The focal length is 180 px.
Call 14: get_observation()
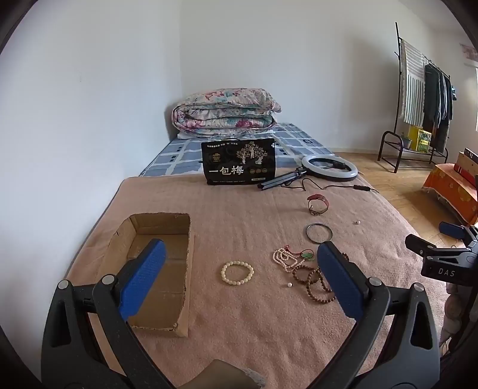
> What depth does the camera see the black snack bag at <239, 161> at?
Depth: 59.1 cm.
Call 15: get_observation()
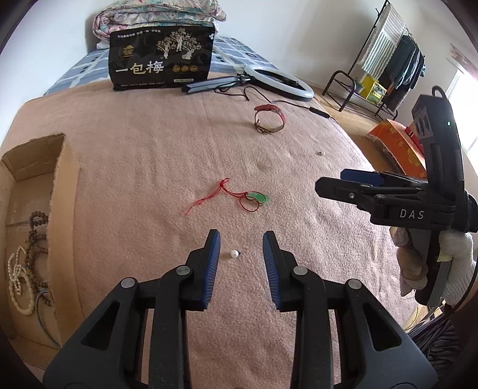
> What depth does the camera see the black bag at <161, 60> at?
It's roughly 30.1 cm from the lens.
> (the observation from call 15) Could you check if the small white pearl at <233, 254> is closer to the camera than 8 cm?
No
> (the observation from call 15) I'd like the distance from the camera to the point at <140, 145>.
Close to 24.3 cm.
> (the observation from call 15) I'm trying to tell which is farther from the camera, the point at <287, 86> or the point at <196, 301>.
The point at <287, 86>.
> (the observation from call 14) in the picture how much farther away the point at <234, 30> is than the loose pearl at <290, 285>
It's 90.0 cm farther away.
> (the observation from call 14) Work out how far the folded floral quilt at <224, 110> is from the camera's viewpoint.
115.7 cm.
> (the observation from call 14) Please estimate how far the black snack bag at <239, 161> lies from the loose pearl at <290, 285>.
About 40.5 cm.
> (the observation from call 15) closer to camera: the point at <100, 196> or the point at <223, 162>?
The point at <100, 196>, by the look of it.
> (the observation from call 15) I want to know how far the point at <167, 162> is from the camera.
Its depth is about 23.8 cm.
